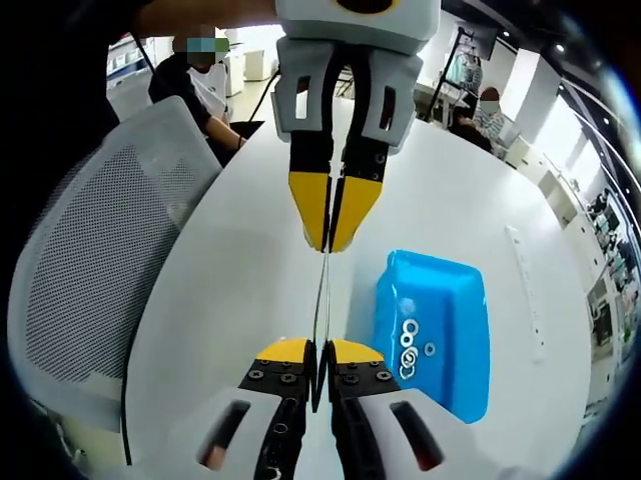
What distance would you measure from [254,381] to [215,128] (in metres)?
0.726

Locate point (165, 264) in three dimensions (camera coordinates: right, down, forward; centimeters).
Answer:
(-18.9, 2.4, 20.5)

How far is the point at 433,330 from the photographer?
0.658ft

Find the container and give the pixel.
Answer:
(441, 301)

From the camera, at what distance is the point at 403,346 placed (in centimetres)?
18.7

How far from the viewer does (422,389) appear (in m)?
0.162

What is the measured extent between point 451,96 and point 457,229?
6.499 ft

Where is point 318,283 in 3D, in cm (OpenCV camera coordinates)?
(-0.3, 4.1, 22.2)

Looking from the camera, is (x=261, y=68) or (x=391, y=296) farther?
(x=261, y=68)

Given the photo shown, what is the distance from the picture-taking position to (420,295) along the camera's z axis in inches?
8.79

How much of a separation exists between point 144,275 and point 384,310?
291 mm

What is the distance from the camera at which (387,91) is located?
88mm

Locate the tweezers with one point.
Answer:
(323,290)

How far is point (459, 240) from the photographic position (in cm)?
28.6

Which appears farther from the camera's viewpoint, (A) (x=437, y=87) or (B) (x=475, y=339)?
(A) (x=437, y=87)

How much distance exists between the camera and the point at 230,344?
172 millimetres

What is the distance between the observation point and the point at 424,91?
1432 mm

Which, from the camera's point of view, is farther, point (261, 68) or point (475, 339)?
point (261, 68)

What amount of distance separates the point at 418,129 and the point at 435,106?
6.031 ft
